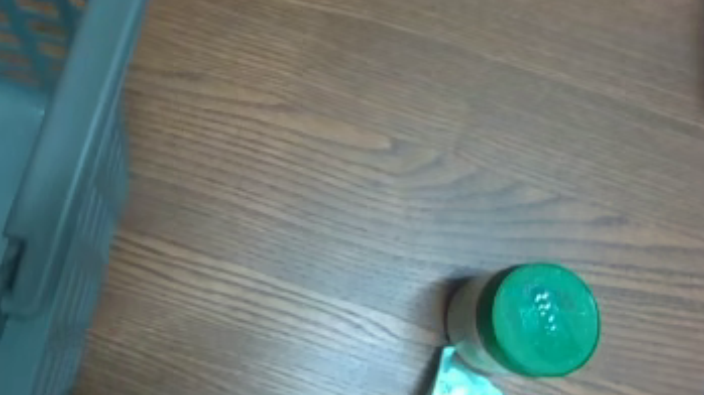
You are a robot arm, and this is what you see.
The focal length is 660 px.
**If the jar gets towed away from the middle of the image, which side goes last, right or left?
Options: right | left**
left

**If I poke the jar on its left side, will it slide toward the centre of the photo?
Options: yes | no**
no

